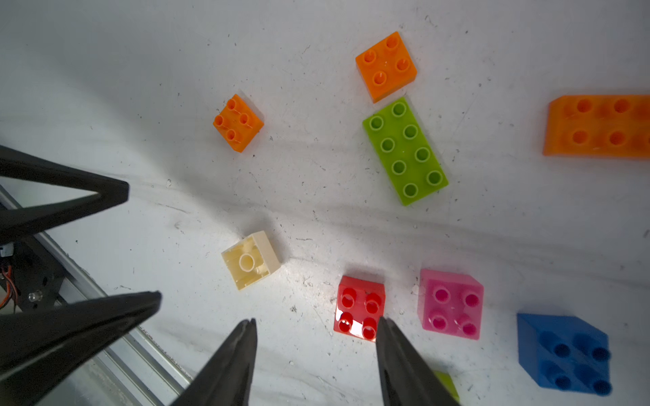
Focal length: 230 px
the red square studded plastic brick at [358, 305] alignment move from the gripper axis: 3 centimetres right, then 4 centimetres down
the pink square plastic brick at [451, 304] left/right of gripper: right
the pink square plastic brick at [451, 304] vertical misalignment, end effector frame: 3 centimetres down
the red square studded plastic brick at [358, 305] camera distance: 15 centimetres
